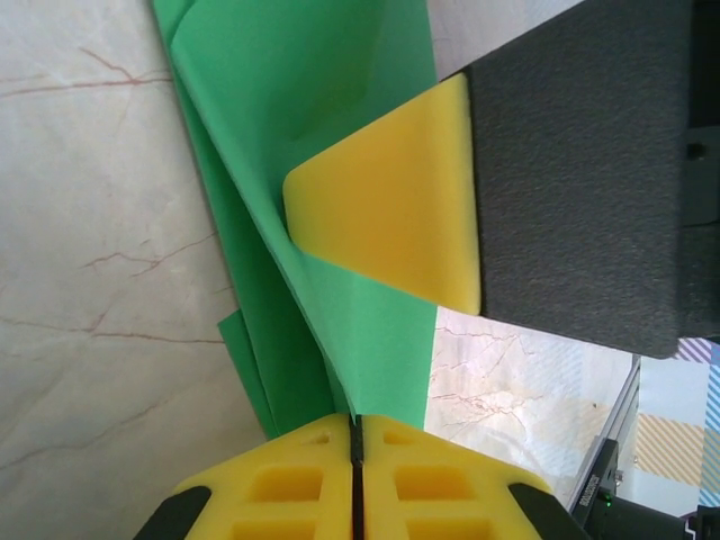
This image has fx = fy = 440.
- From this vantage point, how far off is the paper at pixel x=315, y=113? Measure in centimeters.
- Around 9.9 cm.
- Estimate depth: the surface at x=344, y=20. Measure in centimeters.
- Close to 10.4 cm.
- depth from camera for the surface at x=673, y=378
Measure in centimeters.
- It's about 57.4 cm away.
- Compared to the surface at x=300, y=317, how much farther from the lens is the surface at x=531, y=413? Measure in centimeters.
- It's 14.3 cm farther away.
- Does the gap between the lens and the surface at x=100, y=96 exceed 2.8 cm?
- Yes
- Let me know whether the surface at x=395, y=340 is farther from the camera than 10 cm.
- Yes
